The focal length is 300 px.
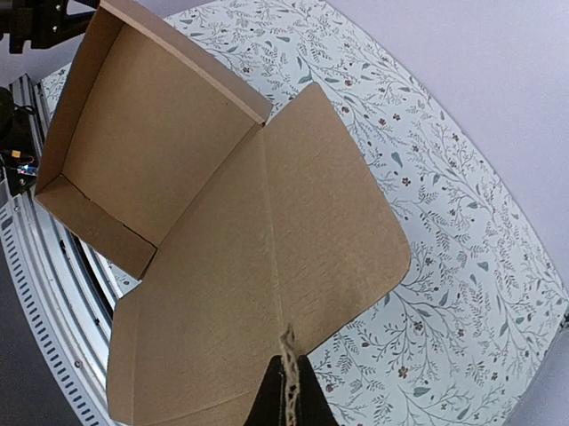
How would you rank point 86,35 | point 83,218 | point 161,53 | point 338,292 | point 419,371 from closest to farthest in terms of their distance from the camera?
point 338,292 → point 86,35 → point 161,53 → point 83,218 → point 419,371

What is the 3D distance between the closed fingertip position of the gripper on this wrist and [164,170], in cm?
26.5

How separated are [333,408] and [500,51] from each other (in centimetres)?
61.1

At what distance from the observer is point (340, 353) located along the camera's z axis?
1.262 ft

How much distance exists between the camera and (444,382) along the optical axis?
386 millimetres

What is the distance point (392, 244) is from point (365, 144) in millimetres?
452

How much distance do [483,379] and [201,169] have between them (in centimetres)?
55.3

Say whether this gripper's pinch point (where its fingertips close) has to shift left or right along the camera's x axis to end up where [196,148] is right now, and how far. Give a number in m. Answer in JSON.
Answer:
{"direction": "left", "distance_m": 0.090}

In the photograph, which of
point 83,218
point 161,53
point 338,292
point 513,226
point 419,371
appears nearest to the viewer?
point 338,292

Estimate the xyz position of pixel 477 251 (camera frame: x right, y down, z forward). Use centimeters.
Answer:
(35.1, 7.4, 47.6)

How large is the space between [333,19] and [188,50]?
1.914 ft

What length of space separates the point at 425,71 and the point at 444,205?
311 millimetres

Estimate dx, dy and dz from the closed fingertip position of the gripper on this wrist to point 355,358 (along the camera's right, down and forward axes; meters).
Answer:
(0.096, 0.154, 0.292)

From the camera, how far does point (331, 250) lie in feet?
0.362

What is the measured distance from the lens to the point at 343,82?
0.558 m

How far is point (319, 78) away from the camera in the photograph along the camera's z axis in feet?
1.811

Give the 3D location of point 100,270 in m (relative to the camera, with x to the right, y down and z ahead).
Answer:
(-0.266, 0.085, 0.373)

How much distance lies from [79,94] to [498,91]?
2.184 feet

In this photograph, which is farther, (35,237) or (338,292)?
(35,237)

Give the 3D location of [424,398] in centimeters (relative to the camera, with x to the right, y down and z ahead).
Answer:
(21.5, 29.1, 37.3)

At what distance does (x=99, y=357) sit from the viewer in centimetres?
32.7

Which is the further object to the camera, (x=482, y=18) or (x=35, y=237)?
(x=482, y=18)

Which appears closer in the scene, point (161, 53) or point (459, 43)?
point (161, 53)

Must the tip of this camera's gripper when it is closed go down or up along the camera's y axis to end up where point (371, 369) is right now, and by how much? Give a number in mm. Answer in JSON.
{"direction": "down", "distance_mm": 174}

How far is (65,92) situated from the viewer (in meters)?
0.220

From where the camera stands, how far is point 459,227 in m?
0.485

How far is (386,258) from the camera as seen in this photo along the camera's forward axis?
0.297ft
